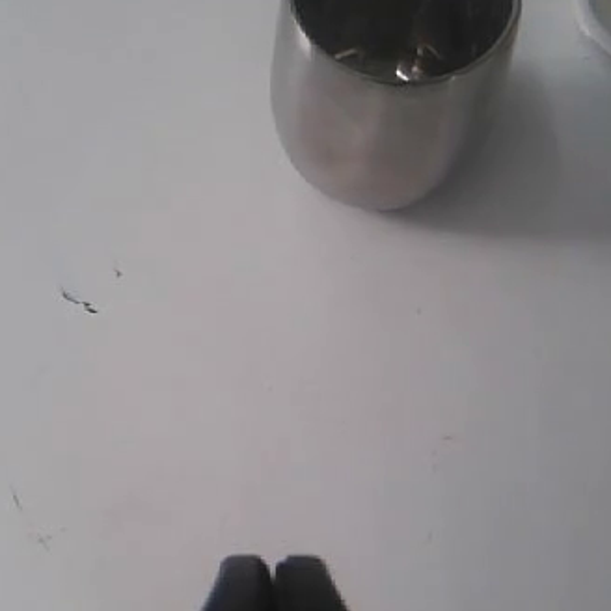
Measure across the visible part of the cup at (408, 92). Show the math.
Physical size ≈ 6.8 cm
Endpoints: (272, 92), (496, 92)
Size in the image = 496 - 272 = 224 px
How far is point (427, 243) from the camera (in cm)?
32.7
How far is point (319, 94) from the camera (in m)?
0.267
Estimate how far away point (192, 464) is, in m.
0.293
